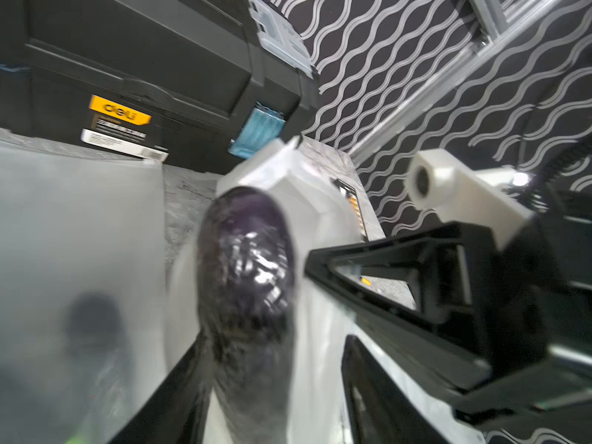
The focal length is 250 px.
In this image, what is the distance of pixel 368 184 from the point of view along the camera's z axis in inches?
30.46

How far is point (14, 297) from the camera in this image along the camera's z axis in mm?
181

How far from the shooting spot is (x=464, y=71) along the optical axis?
1.933 feet

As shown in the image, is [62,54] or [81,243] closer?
[62,54]

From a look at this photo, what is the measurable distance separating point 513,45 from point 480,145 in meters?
0.197

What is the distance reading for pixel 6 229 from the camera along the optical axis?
0.633 ft

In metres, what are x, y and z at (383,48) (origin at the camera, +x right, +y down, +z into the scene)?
(0.181, -0.338, 0.515)

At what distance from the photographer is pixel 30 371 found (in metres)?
0.172

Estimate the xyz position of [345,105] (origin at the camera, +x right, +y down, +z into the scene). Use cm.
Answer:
(12.1, -27.5, 61.9)

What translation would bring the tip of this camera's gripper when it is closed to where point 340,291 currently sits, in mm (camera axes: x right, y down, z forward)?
(30, -13, 36)

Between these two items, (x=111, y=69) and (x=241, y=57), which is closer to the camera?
(x=111, y=69)

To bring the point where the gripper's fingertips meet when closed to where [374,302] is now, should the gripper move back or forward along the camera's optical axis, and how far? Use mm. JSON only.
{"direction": "forward", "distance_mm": 32}

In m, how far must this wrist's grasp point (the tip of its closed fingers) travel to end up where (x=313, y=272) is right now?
0.052

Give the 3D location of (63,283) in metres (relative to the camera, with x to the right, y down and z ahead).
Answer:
(-0.202, 0.050, 0.204)

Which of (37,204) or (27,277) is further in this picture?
(37,204)

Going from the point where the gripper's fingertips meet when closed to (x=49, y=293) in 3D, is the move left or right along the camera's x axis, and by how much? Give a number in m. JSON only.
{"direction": "left", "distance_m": 0.199}

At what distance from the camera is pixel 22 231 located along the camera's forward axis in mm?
199

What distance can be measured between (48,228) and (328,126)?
0.602 m

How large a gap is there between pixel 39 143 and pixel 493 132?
75.8 cm

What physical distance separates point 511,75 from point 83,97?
740 mm

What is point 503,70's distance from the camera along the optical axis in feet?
1.787

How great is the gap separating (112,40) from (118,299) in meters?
0.210

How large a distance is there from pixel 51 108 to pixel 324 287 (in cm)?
28.6

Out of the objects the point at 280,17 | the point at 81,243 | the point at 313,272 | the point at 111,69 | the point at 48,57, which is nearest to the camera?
the point at 313,272

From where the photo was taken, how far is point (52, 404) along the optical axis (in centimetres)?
17.4

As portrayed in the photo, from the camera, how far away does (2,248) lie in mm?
187

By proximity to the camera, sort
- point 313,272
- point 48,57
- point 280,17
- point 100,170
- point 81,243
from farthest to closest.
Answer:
1. point 280,17
2. point 100,170
3. point 81,243
4. point 48,57
5. point 313,272
